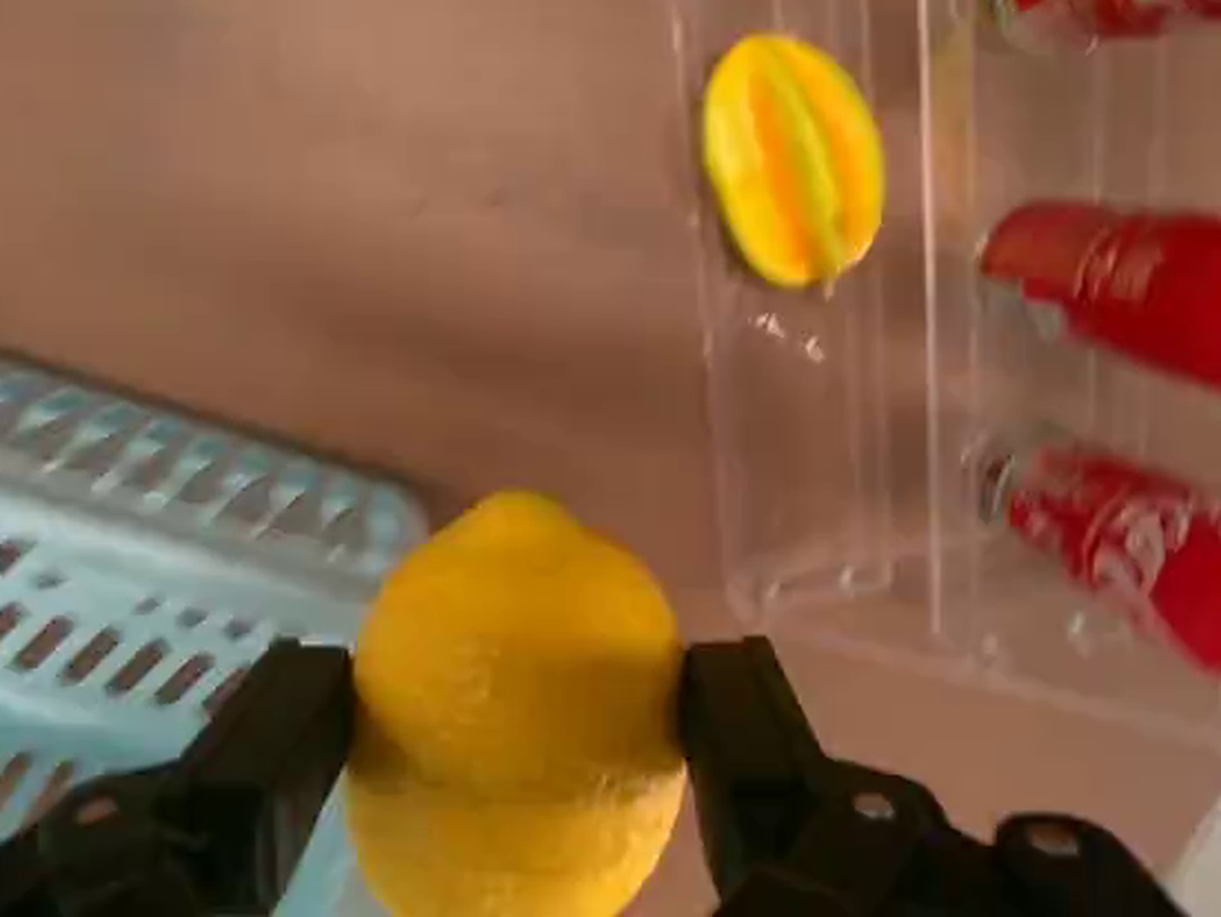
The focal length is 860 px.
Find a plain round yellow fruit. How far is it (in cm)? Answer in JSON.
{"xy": [518, 631], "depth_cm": 12.7}
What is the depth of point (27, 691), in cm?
40.5
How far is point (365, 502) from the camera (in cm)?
36.3
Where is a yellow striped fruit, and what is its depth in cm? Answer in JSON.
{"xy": [793, 156], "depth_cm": 33.6}
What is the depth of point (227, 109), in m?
0.356
